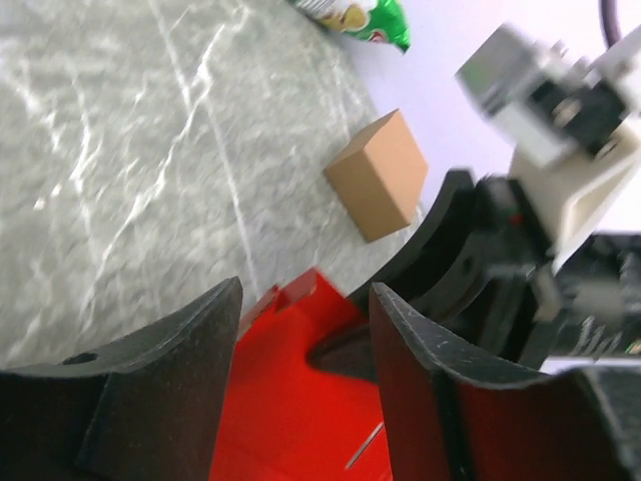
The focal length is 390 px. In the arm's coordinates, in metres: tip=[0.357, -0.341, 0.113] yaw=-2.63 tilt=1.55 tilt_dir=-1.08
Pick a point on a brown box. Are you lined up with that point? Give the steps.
Brown box: at (377, 175)
Where the gripper would land, going straight down: (161, 350)
Error right in the image: about 0.141 m
Error up in the image: about 0.208 m
Image right, in the arm's axes = (cos(yaw), sin(yaw)) = (cos(-2.63), sin(-2.63)) = (-0.872, -0.490)
Image up, in the arm's axes = (-sin(yaw), cos(yaw)) = (0.490, -0.872)
Move = error right * image right + error up * image up = 0.141 * (-0.872, -0.490) + 0.208 * (0.490, -0.872) = (-0.021, -0.250) m
New position = tip + move = (0.357, -0.341) + (-0.021, -0.250) = (0.336, -0.591) m
Length of the move = sqrt((-0.021)^2 + (-0.250)^2) = 0.251 m
Lined up (within 0.02 m)? 0.251 >= 0.02, so no
